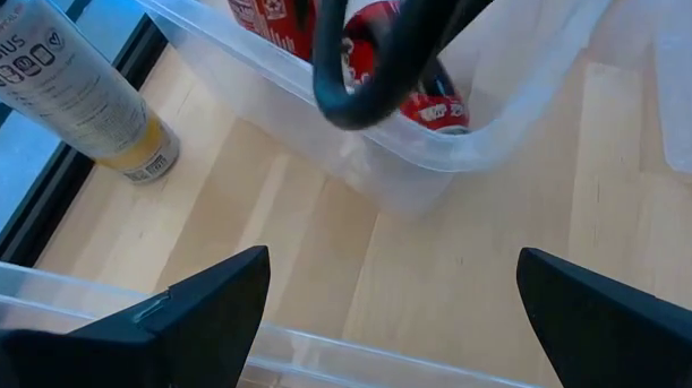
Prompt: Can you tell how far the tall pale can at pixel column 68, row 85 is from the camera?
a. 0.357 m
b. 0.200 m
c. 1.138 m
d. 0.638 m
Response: b.

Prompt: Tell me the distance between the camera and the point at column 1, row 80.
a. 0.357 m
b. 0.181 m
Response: b.

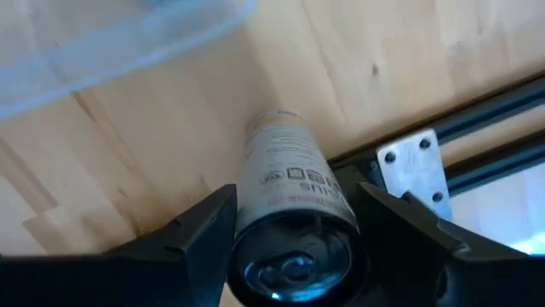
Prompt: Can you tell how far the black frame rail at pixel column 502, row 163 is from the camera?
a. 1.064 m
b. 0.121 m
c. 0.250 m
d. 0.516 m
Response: c.

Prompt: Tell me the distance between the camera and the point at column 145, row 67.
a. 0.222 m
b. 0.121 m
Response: a.

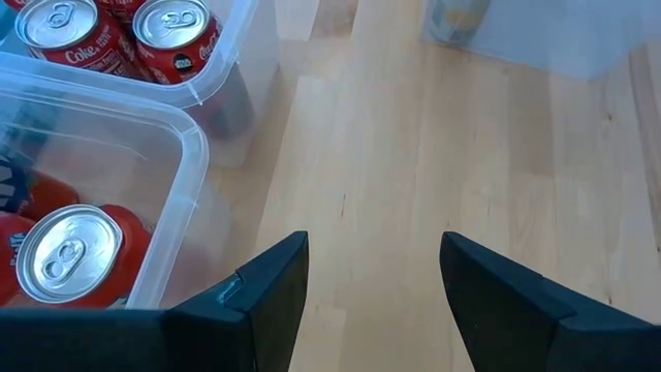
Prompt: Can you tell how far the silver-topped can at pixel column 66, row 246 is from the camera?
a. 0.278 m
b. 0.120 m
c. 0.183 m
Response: c.

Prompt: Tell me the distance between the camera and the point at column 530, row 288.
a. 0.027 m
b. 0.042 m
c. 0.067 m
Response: c.

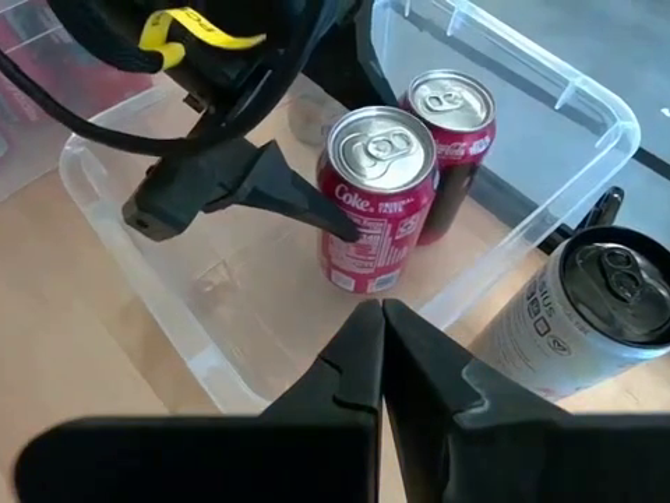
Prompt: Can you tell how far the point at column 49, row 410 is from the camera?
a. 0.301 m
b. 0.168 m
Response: a.

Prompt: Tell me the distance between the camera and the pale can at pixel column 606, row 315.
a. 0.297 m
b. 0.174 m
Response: b.

